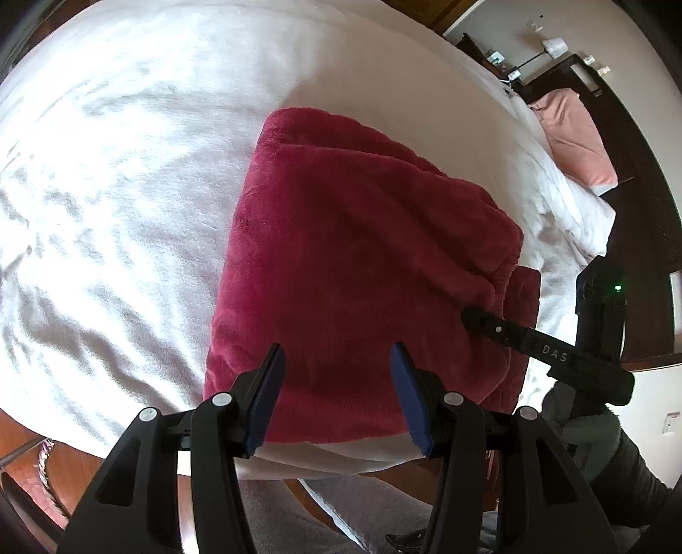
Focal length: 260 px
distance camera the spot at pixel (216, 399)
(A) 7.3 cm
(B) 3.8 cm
(A)
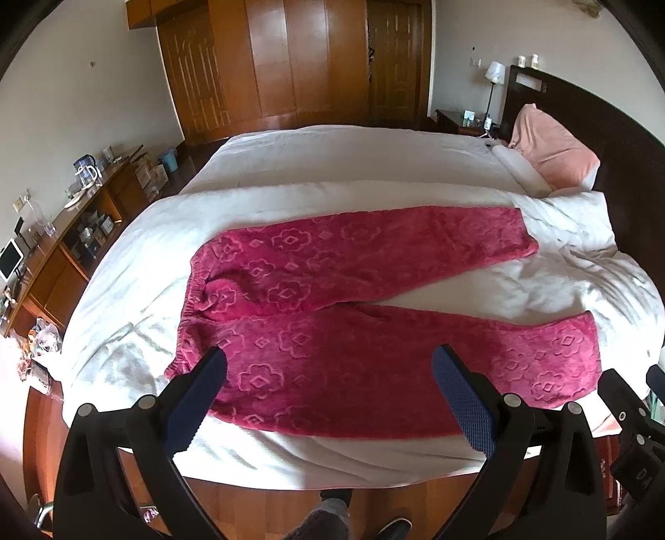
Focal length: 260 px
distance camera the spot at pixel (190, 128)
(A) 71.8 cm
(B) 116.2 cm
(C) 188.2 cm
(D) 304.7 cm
(D)
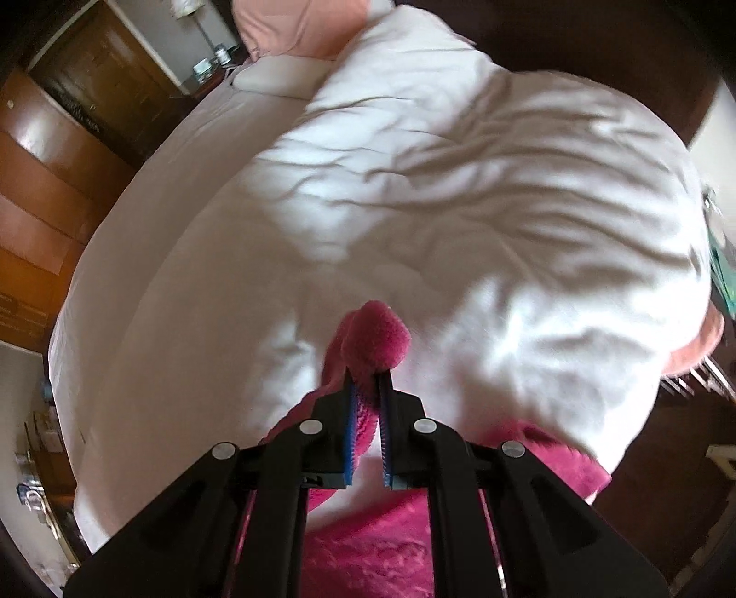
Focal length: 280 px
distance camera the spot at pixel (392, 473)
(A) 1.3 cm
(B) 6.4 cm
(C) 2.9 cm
(B)
